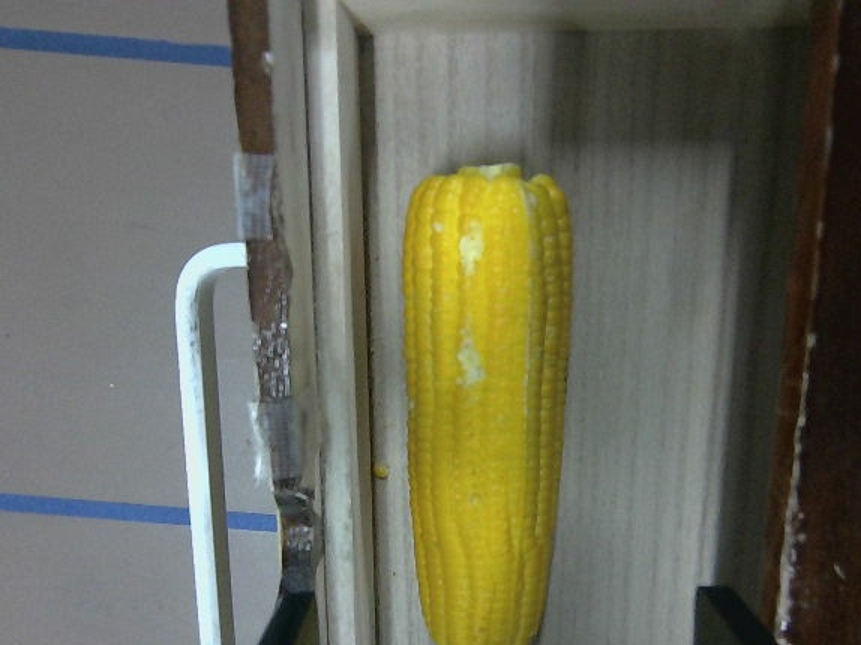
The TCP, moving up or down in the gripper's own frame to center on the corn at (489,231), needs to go 8.9cm up.
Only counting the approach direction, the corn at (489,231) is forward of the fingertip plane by 3.9cm.
